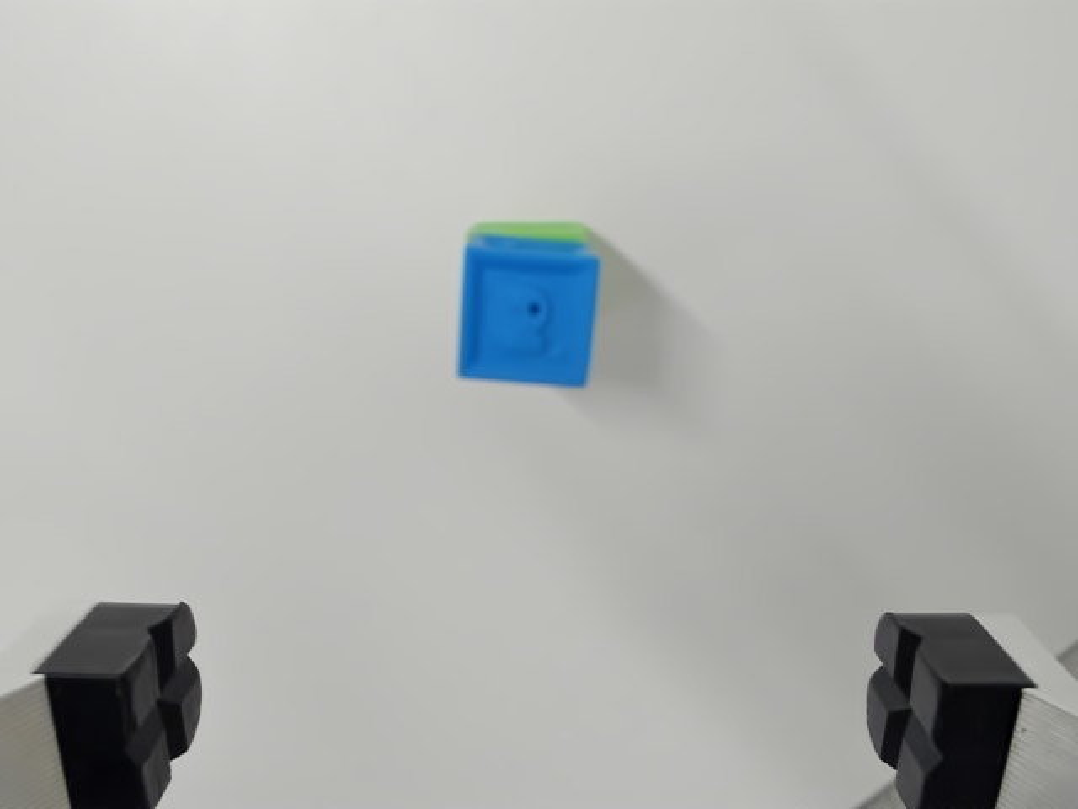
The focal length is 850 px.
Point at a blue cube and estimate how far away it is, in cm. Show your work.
Pixel: (529, 287)
Edges: (464, 303), (593, 315)
Apparent span = √((593 − 464)² + (315 − 303)²) = 130 px
Real span ≈ 5.2 cm
Depth = focal length × real span / apparent span = 850 × 5.2 / 130 = 34.0 cm
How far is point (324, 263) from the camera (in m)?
0.433
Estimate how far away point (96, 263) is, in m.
0.430
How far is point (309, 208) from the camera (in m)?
0.425
